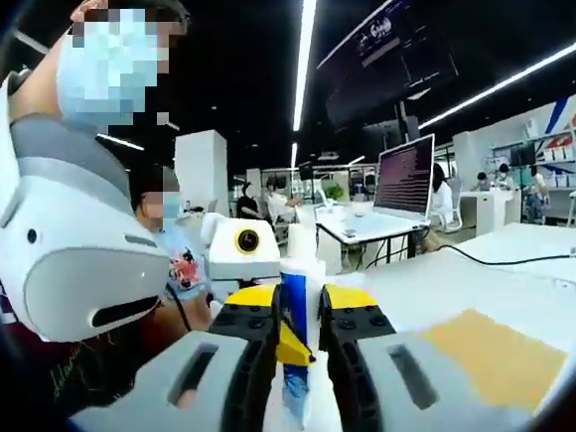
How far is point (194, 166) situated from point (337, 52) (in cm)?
385.8

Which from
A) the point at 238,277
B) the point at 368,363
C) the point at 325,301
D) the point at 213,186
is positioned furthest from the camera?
the point at 213,186

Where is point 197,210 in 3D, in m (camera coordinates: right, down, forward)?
(-1.725, -0.088, 3.727)

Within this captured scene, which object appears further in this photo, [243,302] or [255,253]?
[255,253]

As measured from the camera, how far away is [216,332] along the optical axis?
0.069 m

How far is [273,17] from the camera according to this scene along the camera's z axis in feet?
5.152

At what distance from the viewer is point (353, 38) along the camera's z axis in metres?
0.571

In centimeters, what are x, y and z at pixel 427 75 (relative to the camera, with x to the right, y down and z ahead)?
(39.2, -38.5, 39.1)

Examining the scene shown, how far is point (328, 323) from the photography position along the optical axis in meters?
0.081

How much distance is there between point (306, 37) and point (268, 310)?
241.4 cm

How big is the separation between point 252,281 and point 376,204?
0.723 m

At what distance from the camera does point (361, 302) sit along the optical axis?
87 mm

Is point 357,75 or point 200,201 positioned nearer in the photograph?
point 357,75

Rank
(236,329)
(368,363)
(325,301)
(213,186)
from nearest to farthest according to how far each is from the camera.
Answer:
1. (368,363)
2. (236,329)
3. (325,301)
4. (213,186)

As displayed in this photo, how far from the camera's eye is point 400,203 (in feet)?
2.039

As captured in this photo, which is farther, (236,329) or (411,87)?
(411,87)

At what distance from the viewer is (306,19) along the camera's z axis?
1324mm

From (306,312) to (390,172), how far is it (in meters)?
0.742

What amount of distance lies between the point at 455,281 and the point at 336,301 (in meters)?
0.464

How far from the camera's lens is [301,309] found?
4.09 inches

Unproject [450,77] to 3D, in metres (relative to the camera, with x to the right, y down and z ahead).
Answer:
(0.428, -0.352, 0.333)

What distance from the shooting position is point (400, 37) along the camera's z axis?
15.78 inches

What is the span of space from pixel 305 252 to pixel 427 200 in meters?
0.531
